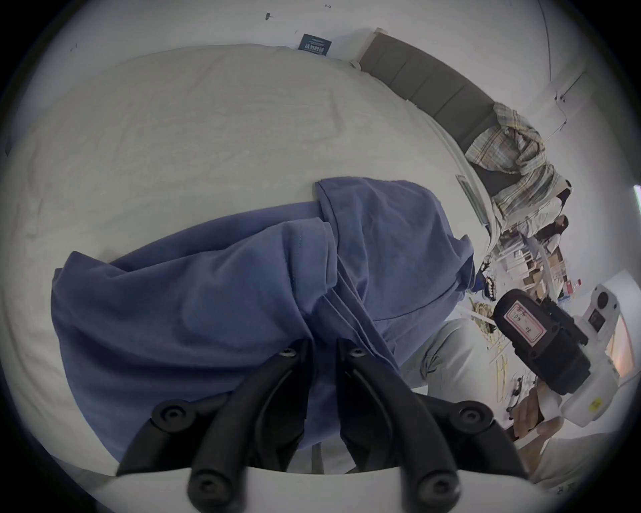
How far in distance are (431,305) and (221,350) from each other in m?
0.196

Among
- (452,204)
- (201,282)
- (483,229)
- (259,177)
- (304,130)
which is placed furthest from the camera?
(483,229)

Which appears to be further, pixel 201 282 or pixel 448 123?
pixel 448 123

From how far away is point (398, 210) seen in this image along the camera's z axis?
18.6 centimetres

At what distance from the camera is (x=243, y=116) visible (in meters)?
0.193

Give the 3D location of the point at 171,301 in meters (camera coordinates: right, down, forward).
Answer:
(-0.096, 0.029, 0.096)

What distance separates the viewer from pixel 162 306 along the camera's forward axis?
0.094m

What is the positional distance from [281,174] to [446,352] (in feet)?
1.182

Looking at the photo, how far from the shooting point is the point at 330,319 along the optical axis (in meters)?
0.118

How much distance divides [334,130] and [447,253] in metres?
0.238

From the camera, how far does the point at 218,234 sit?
0.420 ft

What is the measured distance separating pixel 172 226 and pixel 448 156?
0.693 m

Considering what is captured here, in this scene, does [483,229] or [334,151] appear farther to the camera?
[483,229]

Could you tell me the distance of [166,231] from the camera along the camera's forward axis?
11.6cm

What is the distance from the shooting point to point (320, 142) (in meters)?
0.228

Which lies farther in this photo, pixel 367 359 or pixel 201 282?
pixel 201 282

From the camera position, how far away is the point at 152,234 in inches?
4.32

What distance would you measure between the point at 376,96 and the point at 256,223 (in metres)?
0.627

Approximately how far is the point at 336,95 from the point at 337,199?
1.154 ft

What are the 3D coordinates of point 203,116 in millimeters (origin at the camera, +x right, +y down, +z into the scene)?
(-150, -179, 168)

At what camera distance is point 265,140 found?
19.2 cm

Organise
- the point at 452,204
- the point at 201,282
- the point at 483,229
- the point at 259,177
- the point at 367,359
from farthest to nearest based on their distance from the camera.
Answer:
the point at 483,229 → the point at 452,204 → the point at 259,177 → the point at 201,282 → the point at 367,359

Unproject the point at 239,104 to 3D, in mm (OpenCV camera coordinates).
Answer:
(-117, -219, 200)
